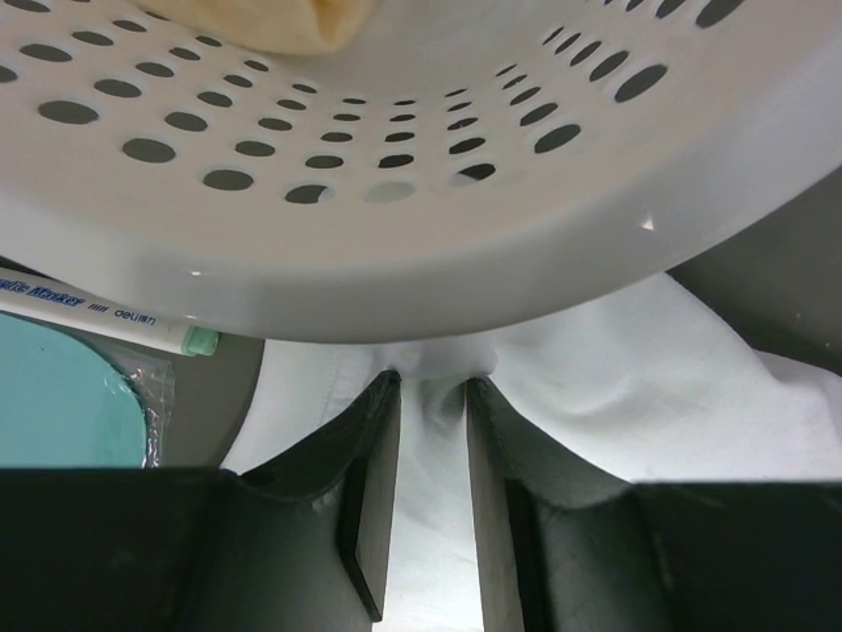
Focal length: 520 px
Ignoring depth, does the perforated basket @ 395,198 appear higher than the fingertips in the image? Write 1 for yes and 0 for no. 1.
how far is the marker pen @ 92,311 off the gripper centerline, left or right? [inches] 4.1 in left, approximately.
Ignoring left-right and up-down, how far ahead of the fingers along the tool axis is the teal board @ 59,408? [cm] Around 1.0 cm to go.
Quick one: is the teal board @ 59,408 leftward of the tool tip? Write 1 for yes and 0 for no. 1
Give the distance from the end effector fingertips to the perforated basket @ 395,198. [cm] Something like 8.6 cm.
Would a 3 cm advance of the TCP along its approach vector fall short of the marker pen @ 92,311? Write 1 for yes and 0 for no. 0
